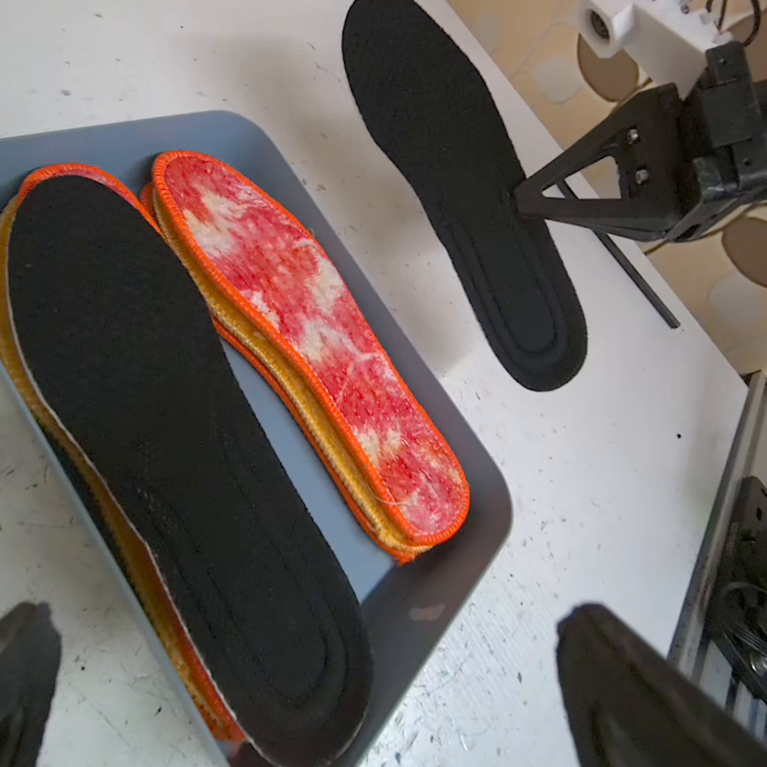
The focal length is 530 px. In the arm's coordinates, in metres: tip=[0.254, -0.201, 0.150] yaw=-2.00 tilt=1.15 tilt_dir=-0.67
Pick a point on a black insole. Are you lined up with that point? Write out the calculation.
Black insole: at (421, 92)
Spot straight below the gripper: (136, 680)
Offset right in the image ≈ 0.085 m
Offset up in the image ≈ 0.261 m
Image right, in the arm's axes = (cos(yaw), sin(yaw)) = (cos(-2.00), sin(-2.00)) = (-0.416, -0.909)
Image up, in the arm's axes = (-sin(yaw), cos(yaw)) = (0.909, -0.416)
Move = offset right · image right + offset up · image up = 0.085 · (-0.416, -0.909) + 0.261 · (0.909, -0.416) = (0.202, -0.186) m
Target = tip + move = (0.254, -0.201) + (0.202, -0.186) = (0.456, -0.387) m
Length of the move = √(0.202² + (-0.186)²) = 0.275 m
Lined up (within 0.02 m)? 0.275 ≥ 0.02, so no
